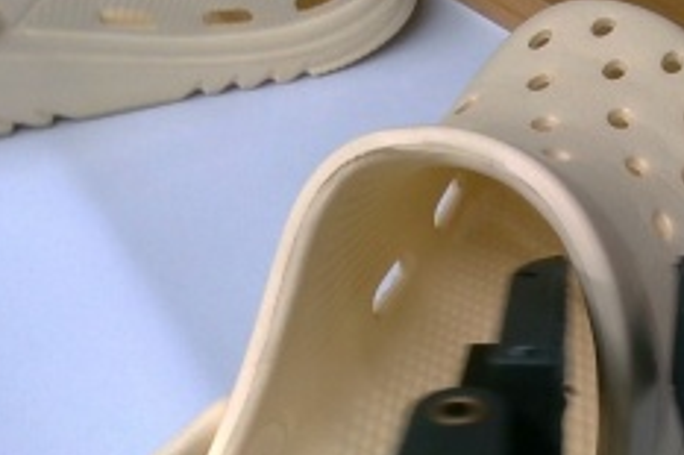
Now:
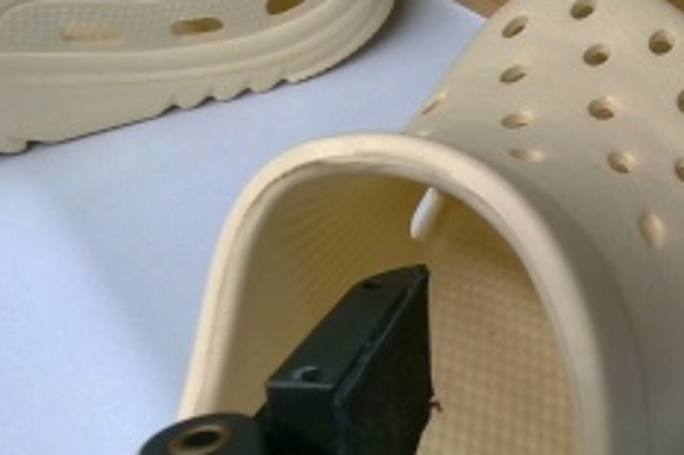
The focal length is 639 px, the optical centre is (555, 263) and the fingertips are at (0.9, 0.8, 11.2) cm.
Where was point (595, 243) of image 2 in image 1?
[620, 233]
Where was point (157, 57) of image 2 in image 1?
[186, 43]
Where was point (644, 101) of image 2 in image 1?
[656, 114]
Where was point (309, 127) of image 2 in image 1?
[329, 119]
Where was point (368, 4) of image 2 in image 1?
[391, 6]
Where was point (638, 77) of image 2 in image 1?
[651, 93]
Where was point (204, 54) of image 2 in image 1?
[231, 43]
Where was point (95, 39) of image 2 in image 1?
[130, 23]
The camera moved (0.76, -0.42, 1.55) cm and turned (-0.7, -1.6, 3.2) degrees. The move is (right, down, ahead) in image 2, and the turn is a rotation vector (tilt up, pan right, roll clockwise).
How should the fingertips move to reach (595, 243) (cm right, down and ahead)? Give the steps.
Same point in image 1: (620, 233)
Lens distortion: small
Corrected for the turn = (620, 233) rotated by (0.7, 1.6, -3.2) degrees = (636, 221)
Parallax in x = 636 − 595 = 41 px
Pixels from centre = 636 − 555 = 81 px
Depth = (focal length × move right − pixels from centre × move ahead) / parallax = (639 × 0.76 − 81 × 1.55) / 41 = (485.64 − 125.55) / 41 = 360.09 / 41 = 8.8 cm
Right of the camera = (x − centre x) × depth / focal length = (595 − 555) × 8.8 / 639 = 0.6 cm
Down from the camera = (y − centre y) × depth / focal length = (243 − 263) × 8.8 / 639 = -0.3 cm
From the fingertips = (right, down, depth) − fingertips = (0.6, -0.3, 8.8) − (0.9, 0.8, 11.2) = (-0.3, -1.1, -2.4) cm
Would the fingertips close on that exact spot? maybe
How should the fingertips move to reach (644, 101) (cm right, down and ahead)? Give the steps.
Same point in image 1: (656, 114)
Lens distortion: small
Corrected for the turn = (656, 114) rotated by (0.7, 1.6, -3.2) degrees = (666, 99)
Parallax in x = 666 − 644 = 22 px
Pixels from centre = 666 − 555 = 111 px
Depth = (focal length × move right − pixels from centre × move ahead) / parallax = (639 × 0.76 − 111 × 1.55) / 22 = (485.64 − 172.05) / 22 = 313.59 / 22 = 14.3 cm
Right of the camera = (x − centre x) × depth / focal length = (644 − 555) × 14.3 / 639 = 2.0 cm
Down from the camera = (y − centre y) × depth / focal length = (101 − 263) × 14.3 / 639 = -3.6 cm
From the fingertips = (right, down, depth) − fingertips = (2.0, -3.6, 14.3) − (0.9, 0.8, 11.2) = (1.1, -4.4, 3.1) cm
Would the fingertips close on that exact spot? no
